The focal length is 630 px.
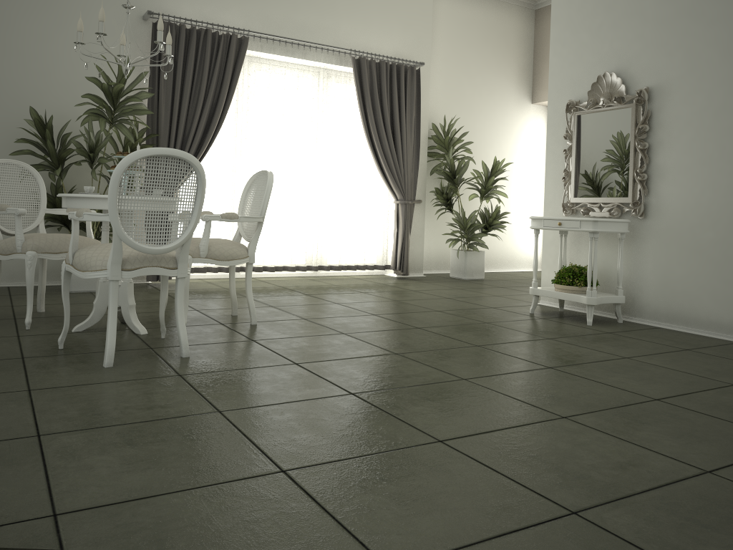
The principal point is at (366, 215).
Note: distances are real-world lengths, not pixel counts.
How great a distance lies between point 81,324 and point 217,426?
6.50ft

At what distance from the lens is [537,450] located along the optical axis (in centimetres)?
213

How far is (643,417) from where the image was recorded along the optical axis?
8.33 feet

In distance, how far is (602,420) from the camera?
248 cm

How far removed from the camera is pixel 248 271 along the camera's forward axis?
14.0 ft

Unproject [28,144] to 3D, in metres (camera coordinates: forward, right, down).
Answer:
(5.80, -3.10, -0.65)

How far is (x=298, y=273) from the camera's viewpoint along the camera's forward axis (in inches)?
294

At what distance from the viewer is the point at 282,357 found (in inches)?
132

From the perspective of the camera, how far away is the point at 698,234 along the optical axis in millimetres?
4560

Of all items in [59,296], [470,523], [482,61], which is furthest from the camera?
[482,61]

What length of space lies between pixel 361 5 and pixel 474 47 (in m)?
2.05

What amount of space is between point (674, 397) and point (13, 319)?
12.9 ft

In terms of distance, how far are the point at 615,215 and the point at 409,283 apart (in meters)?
2.69

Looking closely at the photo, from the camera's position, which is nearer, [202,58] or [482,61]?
[202,58]

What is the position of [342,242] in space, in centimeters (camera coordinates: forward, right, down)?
(737, -28, 32)

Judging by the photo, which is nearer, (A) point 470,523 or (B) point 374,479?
(A) point 470,523

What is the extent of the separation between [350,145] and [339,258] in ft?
4.41

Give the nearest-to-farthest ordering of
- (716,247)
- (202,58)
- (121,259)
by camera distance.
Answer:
1. (121,259)
2. (716,247)
3. (202,58)

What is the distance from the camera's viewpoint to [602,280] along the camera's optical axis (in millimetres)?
5260

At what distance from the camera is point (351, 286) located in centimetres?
666

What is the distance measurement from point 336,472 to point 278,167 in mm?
5301

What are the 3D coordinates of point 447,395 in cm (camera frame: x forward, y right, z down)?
(274, 35, 78)

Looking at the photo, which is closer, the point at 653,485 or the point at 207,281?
the point at 653,485
